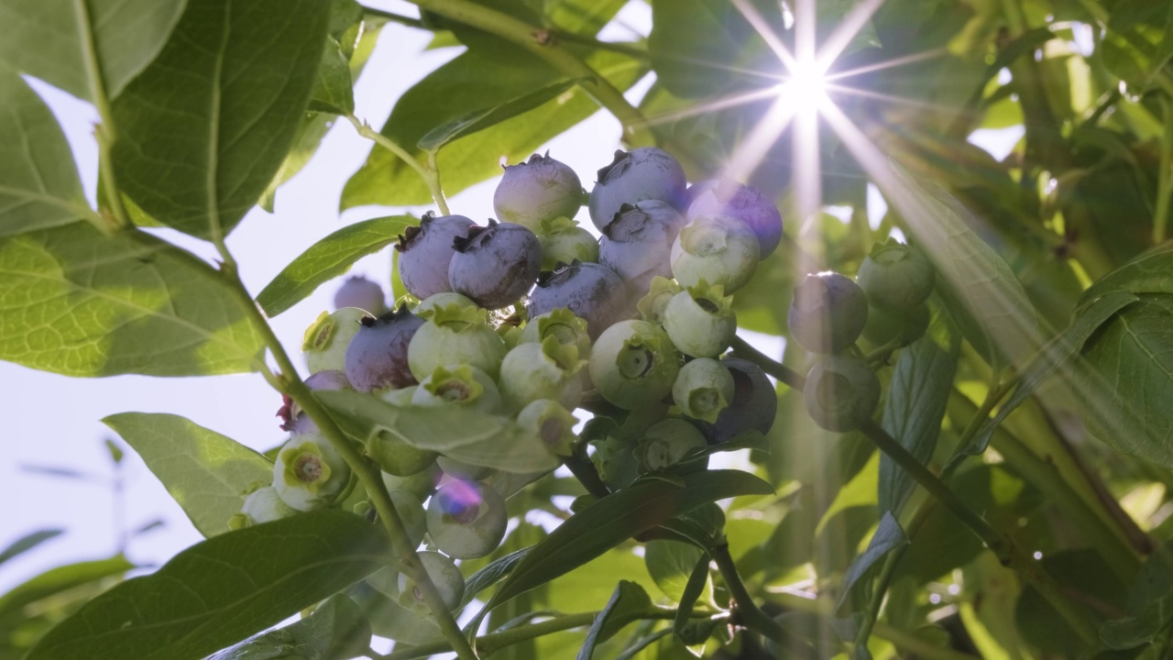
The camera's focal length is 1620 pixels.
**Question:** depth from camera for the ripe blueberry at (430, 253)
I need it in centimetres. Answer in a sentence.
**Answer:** The camera's distance to the ripe blueberry at (430, 253) comes out to 24.8 cm.

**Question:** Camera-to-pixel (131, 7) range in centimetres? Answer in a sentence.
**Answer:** The z-distance from the camera to pixel (131, 7) is 19.9 cm.

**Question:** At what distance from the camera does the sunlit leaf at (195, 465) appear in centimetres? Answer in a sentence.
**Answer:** From the lens, the sunlit leaf at (195, 465) is about 26.7 cm away.

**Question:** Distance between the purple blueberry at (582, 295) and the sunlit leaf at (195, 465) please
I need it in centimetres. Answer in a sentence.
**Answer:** The real-world distance between the purple blueberry at (582, 295) and the sunlit leaf at (195, 465) is approximately 7.7 cm.

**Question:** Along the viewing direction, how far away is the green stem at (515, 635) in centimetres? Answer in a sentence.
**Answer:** From the viewpoint of this photo, the green stem at (515, 635) is 26.2 cm away.

